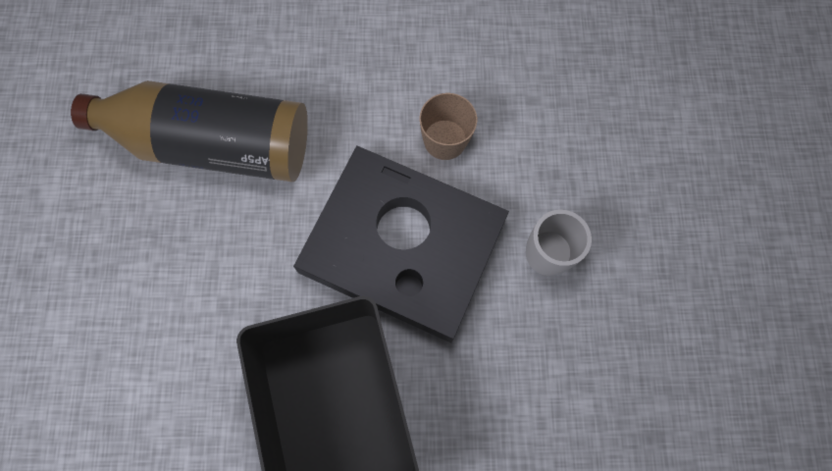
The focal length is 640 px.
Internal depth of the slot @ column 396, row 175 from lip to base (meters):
0.004
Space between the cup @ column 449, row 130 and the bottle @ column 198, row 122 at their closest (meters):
0.098
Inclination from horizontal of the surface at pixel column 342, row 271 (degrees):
0
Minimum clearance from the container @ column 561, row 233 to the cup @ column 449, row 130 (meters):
0.090
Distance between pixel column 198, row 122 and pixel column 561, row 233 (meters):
0.312
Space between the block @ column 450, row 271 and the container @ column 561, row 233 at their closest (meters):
0.023
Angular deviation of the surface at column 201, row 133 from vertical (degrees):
60
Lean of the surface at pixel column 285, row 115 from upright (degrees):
75
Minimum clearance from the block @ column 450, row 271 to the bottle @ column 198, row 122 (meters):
0.034
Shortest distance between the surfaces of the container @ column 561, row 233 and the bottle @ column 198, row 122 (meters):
0.203
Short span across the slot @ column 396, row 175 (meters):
0.007
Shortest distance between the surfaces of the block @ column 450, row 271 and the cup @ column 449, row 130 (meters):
0.025
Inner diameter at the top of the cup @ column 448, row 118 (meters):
0.046
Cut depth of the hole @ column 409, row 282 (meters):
0.024
